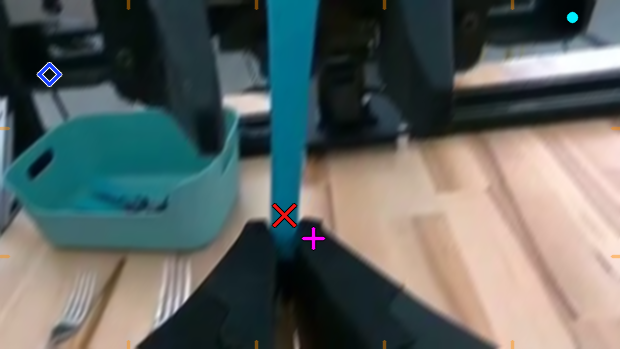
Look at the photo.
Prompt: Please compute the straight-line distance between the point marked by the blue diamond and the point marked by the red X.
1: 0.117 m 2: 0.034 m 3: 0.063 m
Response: 1

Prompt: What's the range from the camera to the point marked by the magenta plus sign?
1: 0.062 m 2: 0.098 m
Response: 2

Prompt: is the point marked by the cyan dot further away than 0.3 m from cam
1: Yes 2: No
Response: 2

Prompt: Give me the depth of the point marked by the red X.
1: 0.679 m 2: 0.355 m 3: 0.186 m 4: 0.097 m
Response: 4

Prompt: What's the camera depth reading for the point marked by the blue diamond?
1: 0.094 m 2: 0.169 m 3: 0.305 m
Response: 2

